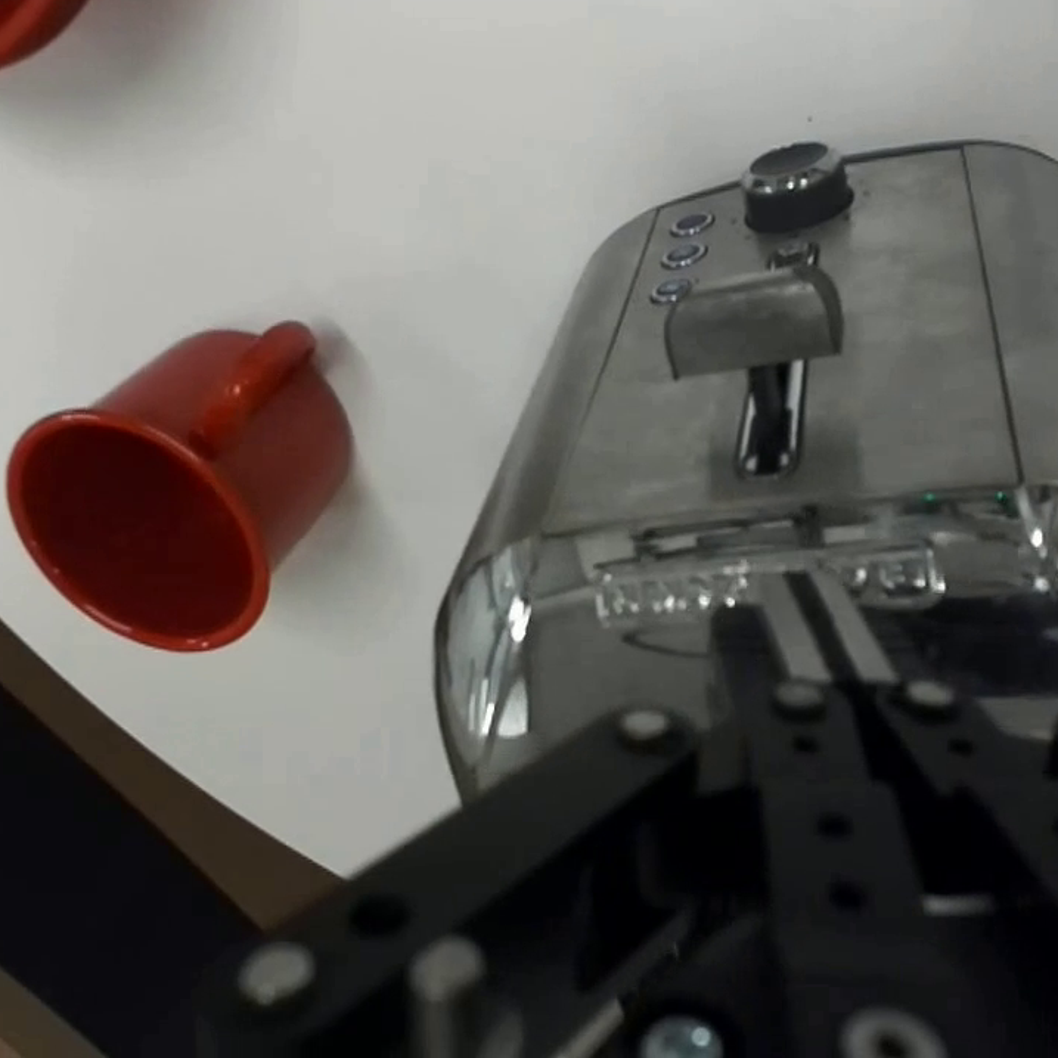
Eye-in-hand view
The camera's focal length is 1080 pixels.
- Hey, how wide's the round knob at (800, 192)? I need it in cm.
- approx. 2.5 centimeters
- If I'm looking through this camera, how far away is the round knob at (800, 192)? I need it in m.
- approx. 0.265 meters
